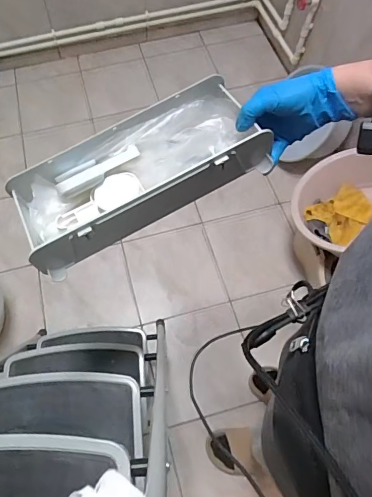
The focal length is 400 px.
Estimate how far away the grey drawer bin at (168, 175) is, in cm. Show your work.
Edge pixels: (28, 261), (272, 135)
Actual span ≈ 34.2 cm
Span in pixels = sqrt((272 - 28)^2 + (261 - 135)^2) = 275 px
Depth = focal length * actual span / span in pixels = 400 * 34.2 / 275 = 49.7 cm
